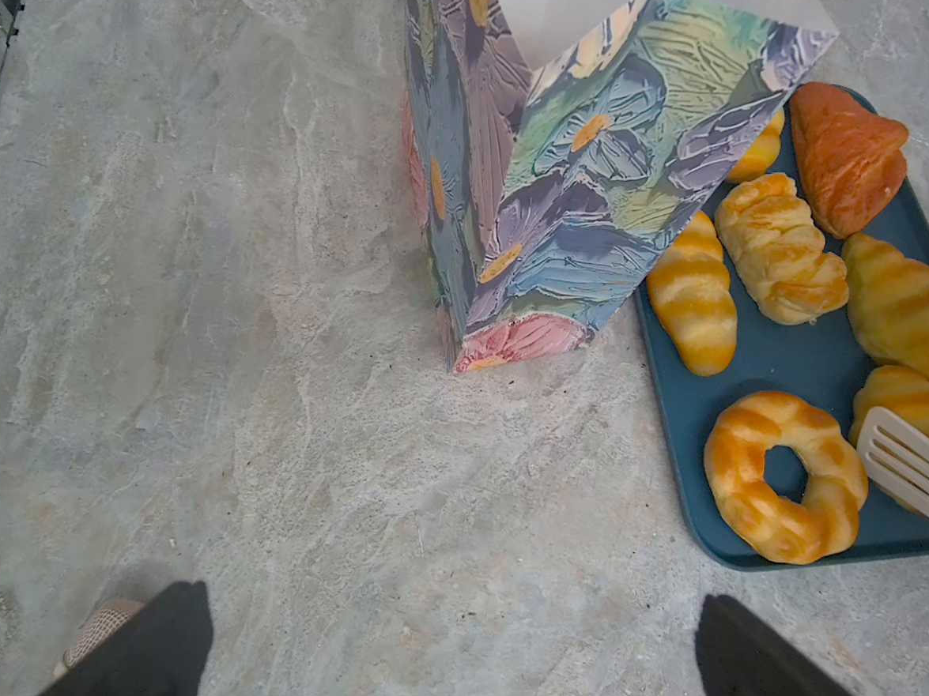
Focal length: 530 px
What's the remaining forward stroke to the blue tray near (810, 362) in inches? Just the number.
11.2
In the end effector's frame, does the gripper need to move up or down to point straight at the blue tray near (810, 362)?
down
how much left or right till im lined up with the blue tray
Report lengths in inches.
right: 11.0
